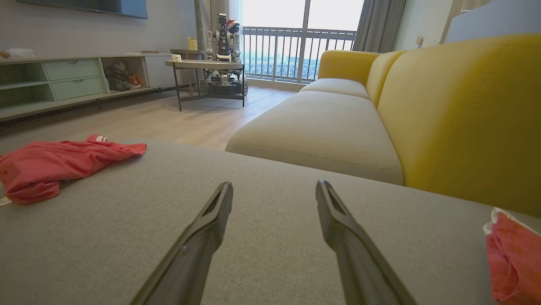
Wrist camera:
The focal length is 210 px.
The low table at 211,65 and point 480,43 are 1.98 meters apart.
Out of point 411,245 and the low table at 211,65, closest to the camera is point 411,245.
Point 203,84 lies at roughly 2.89 meters from the camera.
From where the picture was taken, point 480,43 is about 0.44 meters away.
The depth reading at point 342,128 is 0.75 meters.
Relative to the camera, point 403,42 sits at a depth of 2.39 meters.
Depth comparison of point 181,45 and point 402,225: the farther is point 181,45.
